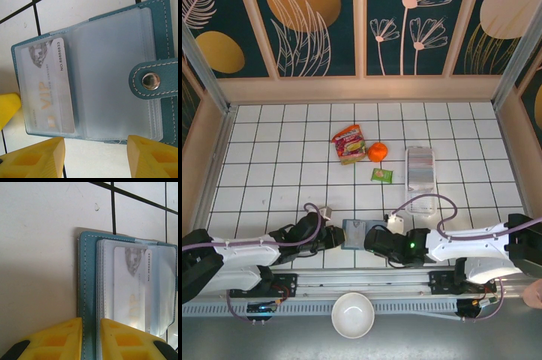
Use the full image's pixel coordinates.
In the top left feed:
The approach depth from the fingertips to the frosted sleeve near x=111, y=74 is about 4 centimetres.
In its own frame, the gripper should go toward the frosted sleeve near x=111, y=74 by 1 centimetre to the right and 3 centimetres up.
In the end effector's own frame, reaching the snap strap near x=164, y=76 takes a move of 4 centimetres to the right, 4 centimetres up and 1 centimetre forward.
